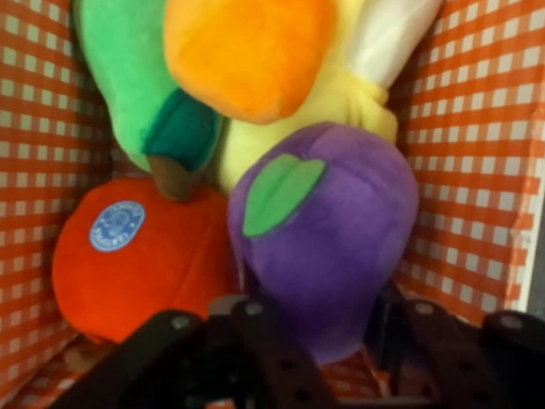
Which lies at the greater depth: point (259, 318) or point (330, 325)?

Point (330, 325) is further away.

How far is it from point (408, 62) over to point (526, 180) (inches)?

Straight line: 3.6 inches.

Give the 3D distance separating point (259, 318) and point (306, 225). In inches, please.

approx 1.1 inches

